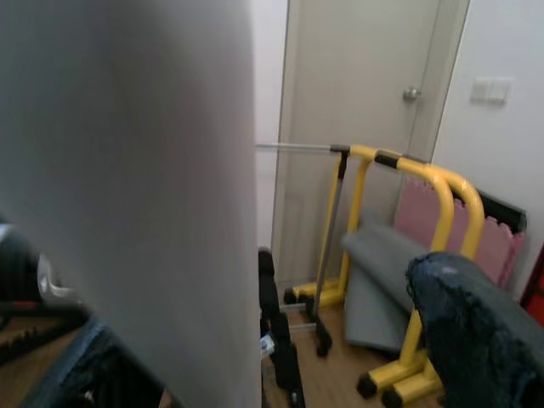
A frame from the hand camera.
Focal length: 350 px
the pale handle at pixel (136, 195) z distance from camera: 6.7 centimetres
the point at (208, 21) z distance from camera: 7.2 centimetres
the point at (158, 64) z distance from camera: 7.6 centimetres
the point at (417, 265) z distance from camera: 8.9 centimetres
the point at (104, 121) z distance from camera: 8.3 centimetres
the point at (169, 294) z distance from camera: 6.2 centimetres
